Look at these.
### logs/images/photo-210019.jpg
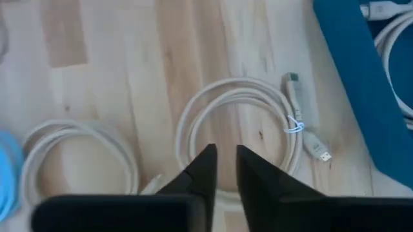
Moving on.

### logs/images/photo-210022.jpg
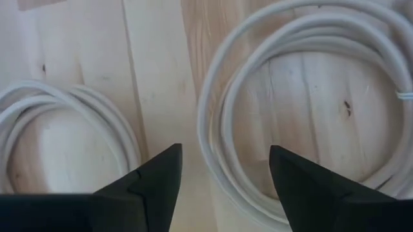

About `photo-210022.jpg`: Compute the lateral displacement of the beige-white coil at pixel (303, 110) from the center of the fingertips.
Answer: right: 5.6 cm
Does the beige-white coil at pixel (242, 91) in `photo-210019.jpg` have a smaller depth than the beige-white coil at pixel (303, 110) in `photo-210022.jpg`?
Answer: no
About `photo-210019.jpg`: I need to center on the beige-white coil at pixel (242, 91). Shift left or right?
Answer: right
